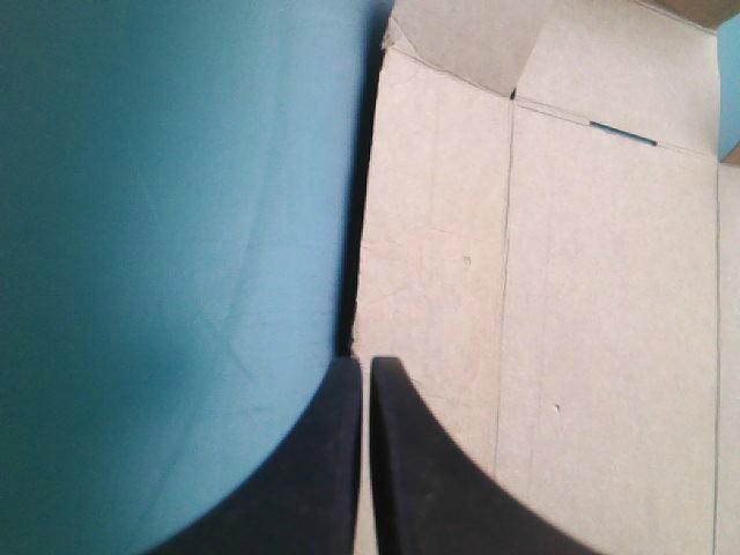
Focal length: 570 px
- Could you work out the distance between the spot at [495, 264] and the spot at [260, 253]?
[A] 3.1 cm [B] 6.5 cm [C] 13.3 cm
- C
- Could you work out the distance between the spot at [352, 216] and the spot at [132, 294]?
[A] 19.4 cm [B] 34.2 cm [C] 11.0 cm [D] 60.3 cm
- C
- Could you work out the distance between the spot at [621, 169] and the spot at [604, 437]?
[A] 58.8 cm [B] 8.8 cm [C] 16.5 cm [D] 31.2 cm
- C
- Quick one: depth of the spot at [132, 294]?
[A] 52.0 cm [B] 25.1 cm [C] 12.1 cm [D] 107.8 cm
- B
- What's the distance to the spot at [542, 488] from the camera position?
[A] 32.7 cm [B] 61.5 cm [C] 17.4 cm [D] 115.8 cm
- A
